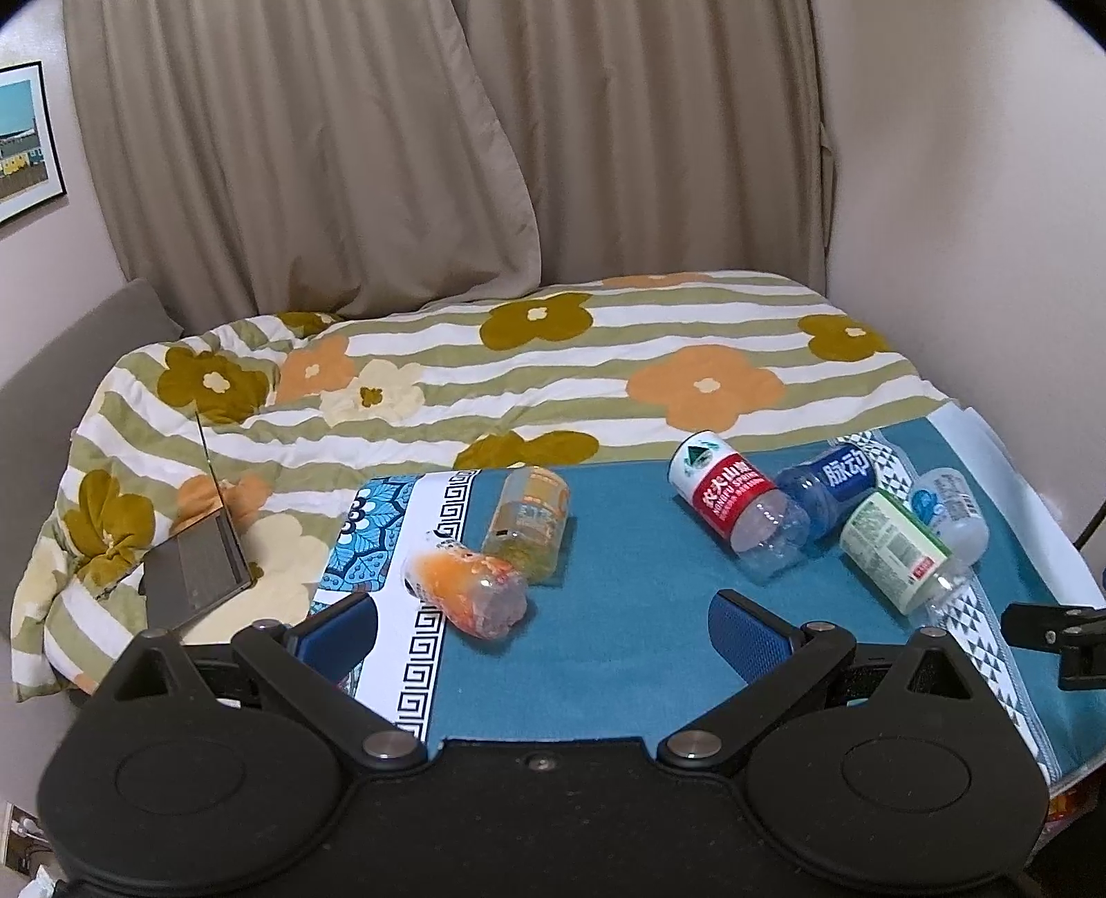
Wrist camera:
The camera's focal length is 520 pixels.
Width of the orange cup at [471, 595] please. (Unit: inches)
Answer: approximately 2.2 inches
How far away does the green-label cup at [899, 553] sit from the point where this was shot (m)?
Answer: approximately 0.308 metres
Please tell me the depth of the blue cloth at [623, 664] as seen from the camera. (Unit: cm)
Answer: approximately 34.8 centimetres
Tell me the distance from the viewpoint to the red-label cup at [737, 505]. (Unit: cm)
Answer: approximately 37.0 centimetres
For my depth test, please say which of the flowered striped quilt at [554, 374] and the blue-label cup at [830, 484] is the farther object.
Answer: the flowered striped quilt
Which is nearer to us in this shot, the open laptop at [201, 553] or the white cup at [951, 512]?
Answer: the white cup
